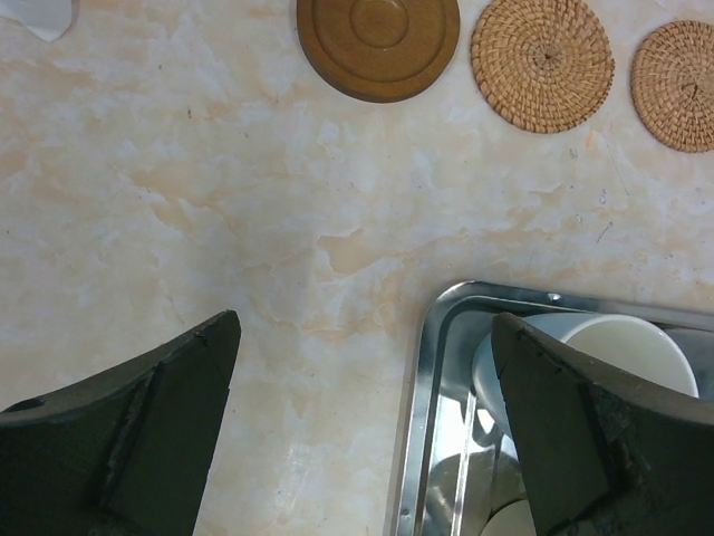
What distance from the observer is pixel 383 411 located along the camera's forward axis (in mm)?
282

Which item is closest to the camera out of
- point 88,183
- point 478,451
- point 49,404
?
point 49,404

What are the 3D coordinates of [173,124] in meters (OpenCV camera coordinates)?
(-0.120, -0.091, 0.274)

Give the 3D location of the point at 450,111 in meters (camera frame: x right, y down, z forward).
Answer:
(0.060, -0.108, 0.299)

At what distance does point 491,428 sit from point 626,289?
13.9 cm

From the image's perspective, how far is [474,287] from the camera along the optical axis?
285 millimetres

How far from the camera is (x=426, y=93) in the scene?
297 millimetres

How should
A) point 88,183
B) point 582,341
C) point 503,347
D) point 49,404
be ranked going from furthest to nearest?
point 88,183
point 582,341
point 503,347
point 49,404

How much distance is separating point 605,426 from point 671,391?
17 mm

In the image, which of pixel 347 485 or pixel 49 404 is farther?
pixel 347 485

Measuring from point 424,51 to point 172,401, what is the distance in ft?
0.891

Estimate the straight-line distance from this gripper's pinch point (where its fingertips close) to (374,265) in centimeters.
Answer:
13.9

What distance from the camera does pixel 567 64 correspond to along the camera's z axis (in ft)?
1.007

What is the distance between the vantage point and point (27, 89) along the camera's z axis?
0.863ft

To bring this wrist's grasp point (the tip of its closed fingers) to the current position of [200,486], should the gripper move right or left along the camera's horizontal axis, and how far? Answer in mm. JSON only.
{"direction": "left", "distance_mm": 45}

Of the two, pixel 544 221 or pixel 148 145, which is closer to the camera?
pixel 148 145

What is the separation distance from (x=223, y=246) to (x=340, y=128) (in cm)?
10.8

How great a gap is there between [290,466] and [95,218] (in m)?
0.195

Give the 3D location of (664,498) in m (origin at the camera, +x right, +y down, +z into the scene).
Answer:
(0.046, 0.035, 0.065)

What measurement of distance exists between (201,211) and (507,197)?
204 mm

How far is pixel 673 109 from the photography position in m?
0.318

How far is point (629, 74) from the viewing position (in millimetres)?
319

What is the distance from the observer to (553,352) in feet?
0.344

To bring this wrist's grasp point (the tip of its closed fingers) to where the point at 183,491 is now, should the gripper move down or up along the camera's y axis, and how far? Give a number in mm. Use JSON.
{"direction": "down", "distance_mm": 35}

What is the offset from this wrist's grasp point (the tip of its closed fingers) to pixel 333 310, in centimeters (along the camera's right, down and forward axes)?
(-2.0, 0.8, 13.2)

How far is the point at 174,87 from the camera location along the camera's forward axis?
27.5cm
